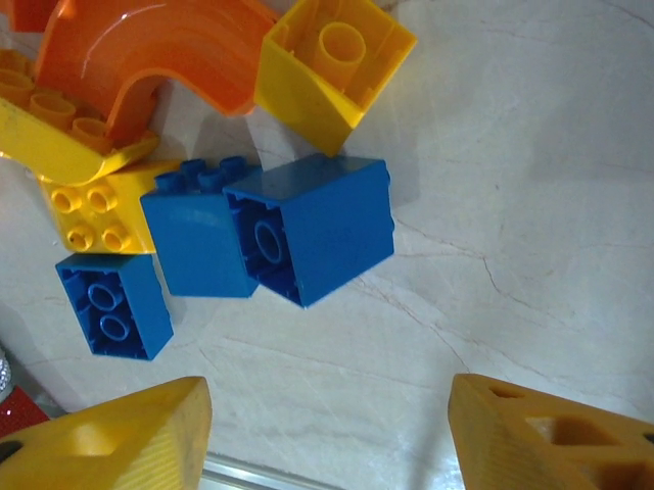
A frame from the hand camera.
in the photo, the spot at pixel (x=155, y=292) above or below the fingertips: above
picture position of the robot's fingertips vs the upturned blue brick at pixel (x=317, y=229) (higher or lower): lower
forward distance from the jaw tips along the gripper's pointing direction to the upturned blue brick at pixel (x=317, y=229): 4 cm
